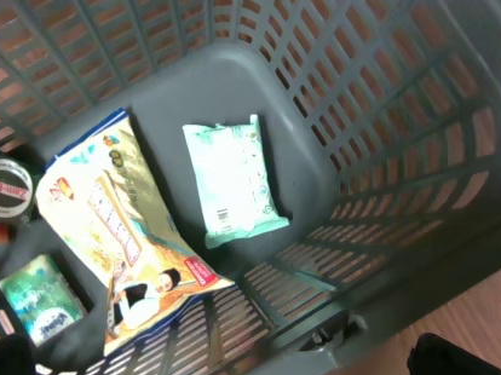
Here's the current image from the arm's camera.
**Question:** Which direction, right or left as seen in the image, should the pale teal packet at (241, 215) be nudged to get it closer to the green packet at (44, 303)?
**Answer:** left

**Question:** If a robot misplaced the pale teal packet at (241, 215) onto the green packet at (44, 303)'s location, which direction in the image fixes it, right or left?
**Answer:** right

